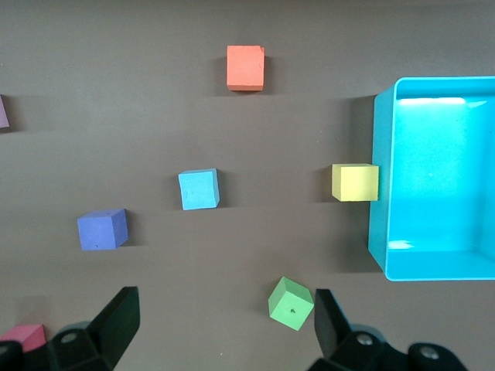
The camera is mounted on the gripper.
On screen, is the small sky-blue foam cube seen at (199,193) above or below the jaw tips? above
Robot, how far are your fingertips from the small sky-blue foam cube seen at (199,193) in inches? 14.1
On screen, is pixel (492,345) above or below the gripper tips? below
